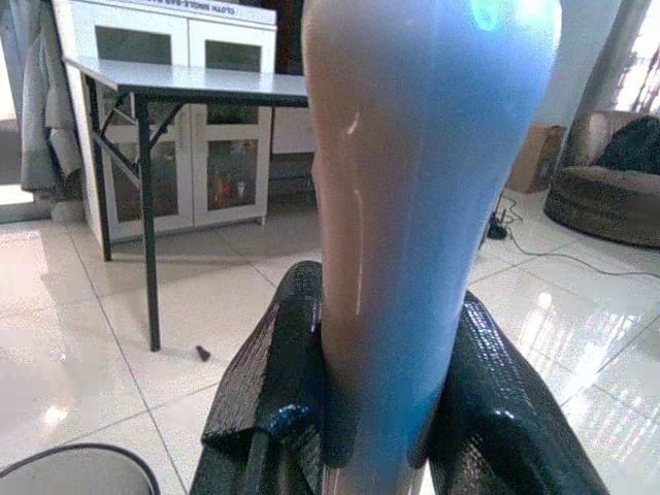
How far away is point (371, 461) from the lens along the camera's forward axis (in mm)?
69

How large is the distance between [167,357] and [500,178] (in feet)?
3.786

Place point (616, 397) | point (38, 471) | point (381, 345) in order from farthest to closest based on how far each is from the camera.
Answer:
point (616, 397), point (38, 471), point (381, 345)

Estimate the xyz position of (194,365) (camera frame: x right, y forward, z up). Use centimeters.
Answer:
(-35.2, 106.7, -30.4)

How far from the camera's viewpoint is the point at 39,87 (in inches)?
55.11

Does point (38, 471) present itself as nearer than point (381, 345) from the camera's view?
No

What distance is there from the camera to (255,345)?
64 millimetres

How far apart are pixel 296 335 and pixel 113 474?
2.284 ft

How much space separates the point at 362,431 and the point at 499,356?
0.94 inches

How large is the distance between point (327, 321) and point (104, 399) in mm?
1077

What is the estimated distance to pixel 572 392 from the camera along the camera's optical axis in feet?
3.743

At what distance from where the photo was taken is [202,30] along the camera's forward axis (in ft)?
4.586

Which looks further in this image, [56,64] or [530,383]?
[56,64]

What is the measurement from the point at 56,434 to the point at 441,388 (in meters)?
1.055

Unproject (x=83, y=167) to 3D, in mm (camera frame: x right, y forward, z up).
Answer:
(-899, 1505, 282)

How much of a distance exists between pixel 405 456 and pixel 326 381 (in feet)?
0.062

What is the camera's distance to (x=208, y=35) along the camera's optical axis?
4.644 feet

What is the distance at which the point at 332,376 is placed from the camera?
64 mm

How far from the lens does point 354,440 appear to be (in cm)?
6.7

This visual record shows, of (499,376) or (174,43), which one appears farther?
(174,43)

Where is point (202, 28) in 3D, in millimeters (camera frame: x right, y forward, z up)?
(-434, 1396, 727)

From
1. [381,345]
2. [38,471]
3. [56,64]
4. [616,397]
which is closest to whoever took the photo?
[381,345]

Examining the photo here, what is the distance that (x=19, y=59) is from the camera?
141.1 centimetres
